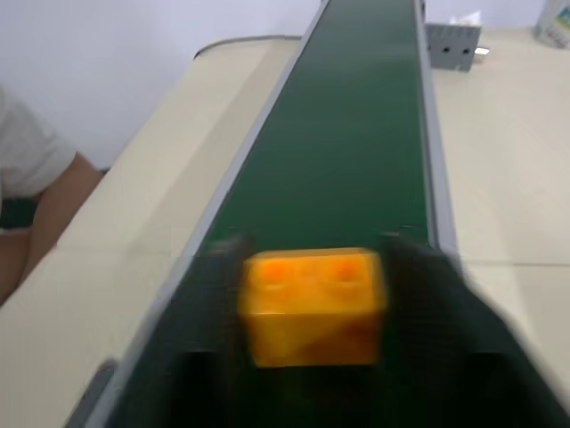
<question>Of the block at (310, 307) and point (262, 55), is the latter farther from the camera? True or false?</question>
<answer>true</answer>
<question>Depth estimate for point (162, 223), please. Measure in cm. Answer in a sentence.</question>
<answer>Point (162, 223) sits 24.4 centimetres from the camera.</answer>
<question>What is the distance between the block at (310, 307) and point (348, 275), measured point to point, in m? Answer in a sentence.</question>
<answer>The real-world distance between the block at (310, 307) and point (348, 275) is approximately 0.013 metres.</answer>
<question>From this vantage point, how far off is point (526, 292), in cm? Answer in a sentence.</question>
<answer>Point (526, 292) is at a depth of 18.0 centimetres.</answer>
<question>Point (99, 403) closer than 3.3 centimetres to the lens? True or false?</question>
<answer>false</answer>
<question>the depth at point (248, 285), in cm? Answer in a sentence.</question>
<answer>The camera sees point (248, 285) at a depth of 9.0 centimetres.</answer>
